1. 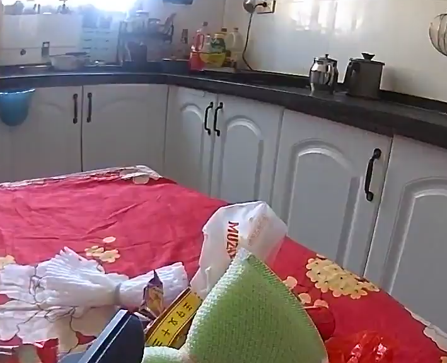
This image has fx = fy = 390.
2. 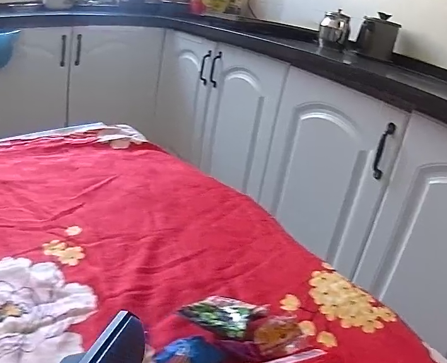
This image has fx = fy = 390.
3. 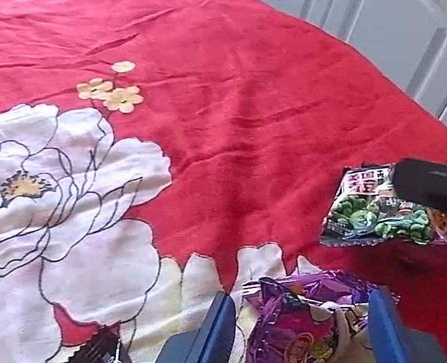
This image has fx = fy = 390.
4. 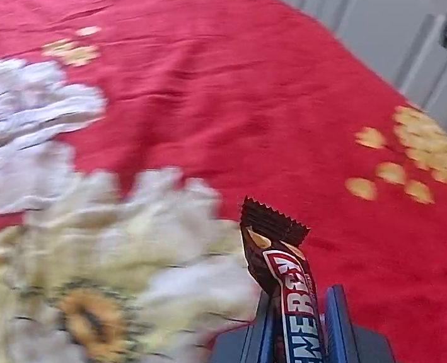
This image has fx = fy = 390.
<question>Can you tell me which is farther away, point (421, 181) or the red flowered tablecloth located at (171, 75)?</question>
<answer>The red flowered tablecloth located at (171, 75), it's more distant.</answer>
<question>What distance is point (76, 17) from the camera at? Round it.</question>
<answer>The depth is 0.3 m.</answer>
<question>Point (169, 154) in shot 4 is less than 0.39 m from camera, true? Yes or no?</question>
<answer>yes</answer>
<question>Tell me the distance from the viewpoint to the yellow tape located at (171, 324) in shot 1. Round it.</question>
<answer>Close to 0.3 m.</answer>
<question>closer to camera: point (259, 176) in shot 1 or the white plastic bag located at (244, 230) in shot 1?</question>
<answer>The white plastic bag located at (244, 230) in shot 1 is in front.</answer>
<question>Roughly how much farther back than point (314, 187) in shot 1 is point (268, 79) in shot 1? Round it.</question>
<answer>By about 0.4 m.</answer>
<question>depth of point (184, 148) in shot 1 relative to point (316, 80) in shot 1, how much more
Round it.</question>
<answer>Roughly 0.3 m farther from the camera.</answer>
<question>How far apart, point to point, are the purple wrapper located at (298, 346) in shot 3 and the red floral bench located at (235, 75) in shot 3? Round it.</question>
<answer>About 0.2 m.</answer>
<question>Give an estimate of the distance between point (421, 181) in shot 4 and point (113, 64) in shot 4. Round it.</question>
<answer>That's roughly 0.2 m.</answer>
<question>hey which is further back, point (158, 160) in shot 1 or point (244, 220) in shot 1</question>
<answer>Point (158, 160) in shot 1, I'd say.</answer>
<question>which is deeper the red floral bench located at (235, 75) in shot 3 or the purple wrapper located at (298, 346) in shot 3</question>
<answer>It's the red floral bench.</answer>
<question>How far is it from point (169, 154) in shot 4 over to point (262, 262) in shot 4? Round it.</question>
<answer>0.1 m</answer>
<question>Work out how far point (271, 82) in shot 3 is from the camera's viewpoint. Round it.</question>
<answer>It's 0.3 m away.</answer>
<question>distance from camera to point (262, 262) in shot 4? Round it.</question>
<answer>About 0.1 m.</answer>
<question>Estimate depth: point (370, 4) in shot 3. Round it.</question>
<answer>About 0.8 m.</answer>
